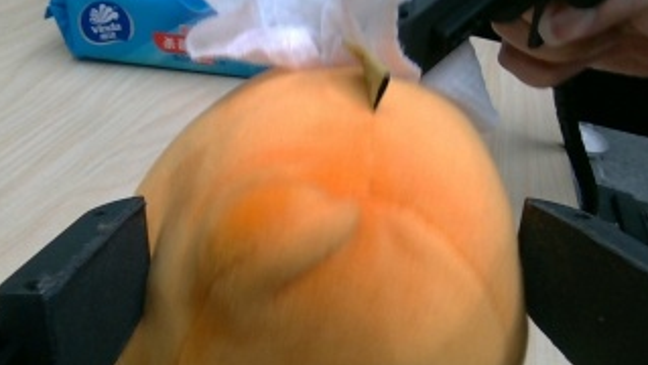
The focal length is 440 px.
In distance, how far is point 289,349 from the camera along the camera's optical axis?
0.068 m

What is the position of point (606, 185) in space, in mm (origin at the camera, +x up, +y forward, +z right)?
(-10, 1436, 880)

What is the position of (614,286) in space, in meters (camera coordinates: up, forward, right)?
(-0.017, 0.072, 0.046)

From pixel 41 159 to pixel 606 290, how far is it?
0.249m

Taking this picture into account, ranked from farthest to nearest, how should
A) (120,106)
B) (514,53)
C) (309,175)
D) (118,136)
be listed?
(120,106) > (118,136) > (514,53) > (309,175)

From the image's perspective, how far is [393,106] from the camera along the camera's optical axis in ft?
0.327

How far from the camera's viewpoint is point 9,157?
0.222 meters

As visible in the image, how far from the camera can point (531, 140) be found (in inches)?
12.31

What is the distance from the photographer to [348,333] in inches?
2.64

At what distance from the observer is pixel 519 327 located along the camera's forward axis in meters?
0.085

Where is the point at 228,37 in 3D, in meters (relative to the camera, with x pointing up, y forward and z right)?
(0.038, 0.116, -0.025)

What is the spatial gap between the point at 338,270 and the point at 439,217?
20 millimetres

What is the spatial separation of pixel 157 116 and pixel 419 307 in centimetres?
23.9

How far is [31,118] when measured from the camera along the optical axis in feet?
0.815

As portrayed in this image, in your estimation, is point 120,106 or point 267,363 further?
point 120,106

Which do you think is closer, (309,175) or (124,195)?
(309,175)

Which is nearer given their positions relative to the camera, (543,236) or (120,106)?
(543,236)

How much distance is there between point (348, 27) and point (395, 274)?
0.064 meters

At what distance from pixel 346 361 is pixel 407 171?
37mm

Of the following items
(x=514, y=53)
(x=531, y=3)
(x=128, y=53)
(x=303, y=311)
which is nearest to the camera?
(x=303, y=311)

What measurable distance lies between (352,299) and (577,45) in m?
0.178

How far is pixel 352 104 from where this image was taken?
0.099 m

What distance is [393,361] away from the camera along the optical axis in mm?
68
